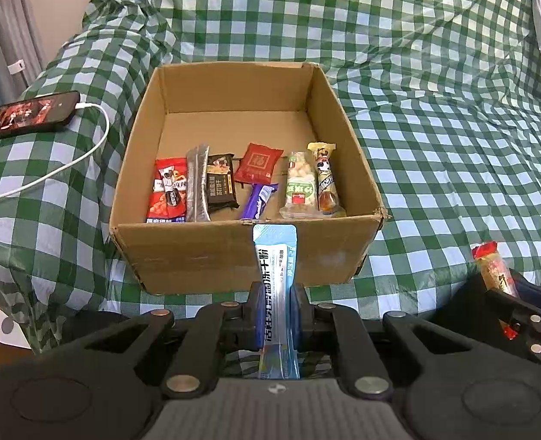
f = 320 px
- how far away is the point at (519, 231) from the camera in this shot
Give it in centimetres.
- 45.1 centimetres
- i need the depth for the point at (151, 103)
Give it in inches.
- 17.3 inches
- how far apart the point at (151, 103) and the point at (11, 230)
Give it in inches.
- 11.1 inches
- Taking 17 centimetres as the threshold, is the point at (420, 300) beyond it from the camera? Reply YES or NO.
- YES
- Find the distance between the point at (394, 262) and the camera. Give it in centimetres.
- 41.7 centimetres
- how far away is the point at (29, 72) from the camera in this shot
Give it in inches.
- 27.9 inches
